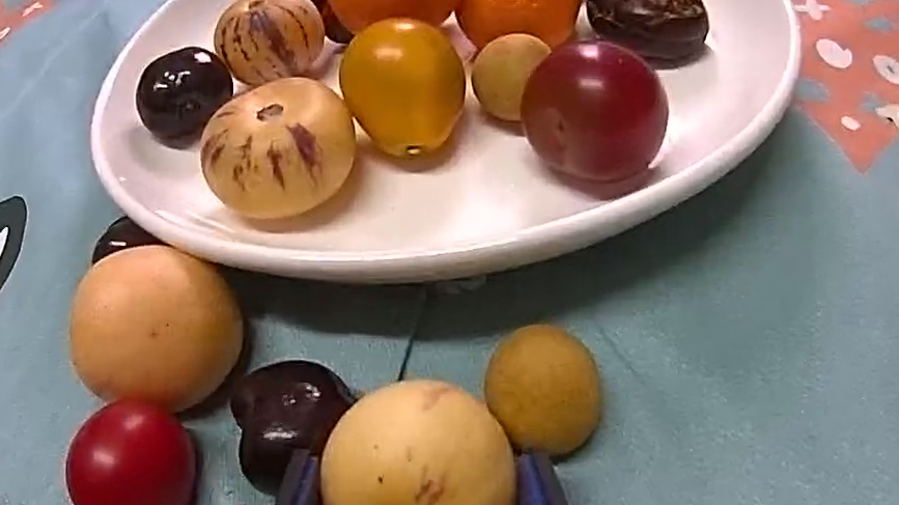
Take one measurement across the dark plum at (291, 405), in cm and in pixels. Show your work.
True size ≈ 2.8 cm
Edges: (237, 453), (332, 371)
Size in pixels = sqrt((332 - 237)^2 + (453 - 371)^2) = 125 px
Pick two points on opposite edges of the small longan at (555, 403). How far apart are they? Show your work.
True size ≈ 2.9 cm
Edges: (508, 334), (584, 444)
Size in pixels = sqrt((584 - 508)^2 + (444 - 334)^2) = 134 px
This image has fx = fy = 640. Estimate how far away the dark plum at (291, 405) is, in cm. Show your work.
Distance from the camera = focal length * true size / size in pixels = 640 * 2.8 / 125 = 14.3 cm
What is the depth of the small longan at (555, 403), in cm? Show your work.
Distance from the camera = focal length * true size / size in pixels = 640 * 2.9 / 134 = 13.9 cm
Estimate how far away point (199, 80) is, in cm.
20.5
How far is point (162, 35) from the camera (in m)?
0.244
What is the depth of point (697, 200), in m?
0.174
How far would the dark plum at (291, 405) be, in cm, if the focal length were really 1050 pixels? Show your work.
Distance from the camera = focal length * true size / size in pixels = 1050 * 2.8 / 125 = 23.5 cm
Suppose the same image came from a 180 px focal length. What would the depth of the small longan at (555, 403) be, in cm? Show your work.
Distance from the camera = focal length * true size / size in pixels = 180 * 2.9 / 134 = 3.9 cm
